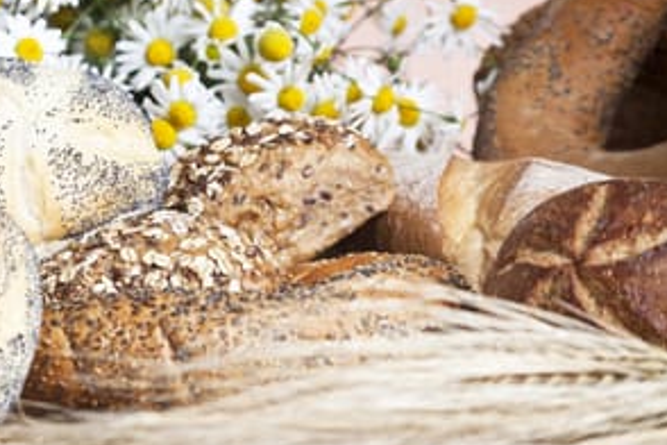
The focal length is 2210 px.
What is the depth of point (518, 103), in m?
1.13
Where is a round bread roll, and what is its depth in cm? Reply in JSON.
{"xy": [28, 146], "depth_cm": 94.0}
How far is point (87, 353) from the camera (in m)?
0.83
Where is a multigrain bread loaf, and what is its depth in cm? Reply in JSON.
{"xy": [191, 309], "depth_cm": 84.2}
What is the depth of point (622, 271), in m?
0.84
